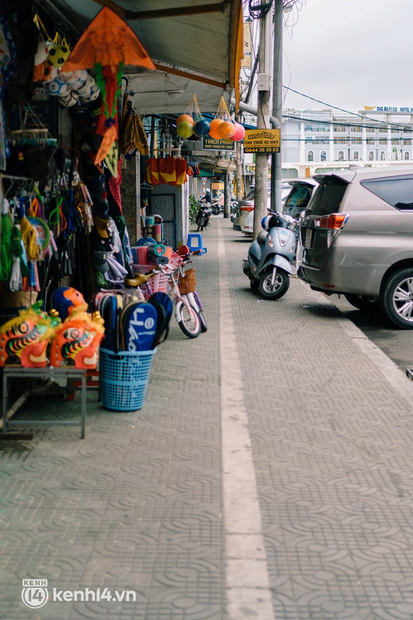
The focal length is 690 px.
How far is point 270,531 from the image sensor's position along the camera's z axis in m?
3.69

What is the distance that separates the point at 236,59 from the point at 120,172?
4022 millimetres

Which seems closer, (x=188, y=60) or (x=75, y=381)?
(x=75, y=381)

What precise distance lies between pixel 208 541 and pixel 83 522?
0.71m

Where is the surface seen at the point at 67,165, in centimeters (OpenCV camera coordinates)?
(-128, -133, 632)

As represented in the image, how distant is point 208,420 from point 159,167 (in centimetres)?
805

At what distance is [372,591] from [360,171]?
23.0 feet

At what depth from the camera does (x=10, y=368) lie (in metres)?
4.89

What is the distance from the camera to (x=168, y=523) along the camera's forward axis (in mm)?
3773

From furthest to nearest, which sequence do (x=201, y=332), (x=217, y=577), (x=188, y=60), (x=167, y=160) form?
(x=167, y=160) → (x=201, y=332) → (x=188, y=60) → (x=217, y=577)

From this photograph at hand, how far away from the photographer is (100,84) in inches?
179

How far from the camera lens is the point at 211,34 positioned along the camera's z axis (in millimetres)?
5918

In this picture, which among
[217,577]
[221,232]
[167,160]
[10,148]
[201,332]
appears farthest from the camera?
[221,232]

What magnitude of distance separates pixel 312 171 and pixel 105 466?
2694 inches

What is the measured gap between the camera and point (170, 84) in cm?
961

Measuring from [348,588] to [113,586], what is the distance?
1080 mm

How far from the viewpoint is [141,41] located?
6.51 meters

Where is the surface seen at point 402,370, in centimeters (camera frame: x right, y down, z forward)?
(207, 64, 730)

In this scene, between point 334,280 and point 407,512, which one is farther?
point 334,280

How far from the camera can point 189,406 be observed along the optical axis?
5781mm

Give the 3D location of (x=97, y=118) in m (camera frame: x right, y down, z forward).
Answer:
(-1.11, -1.95, 7.02)

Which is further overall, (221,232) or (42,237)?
(221,232)

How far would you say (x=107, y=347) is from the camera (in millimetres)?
5414
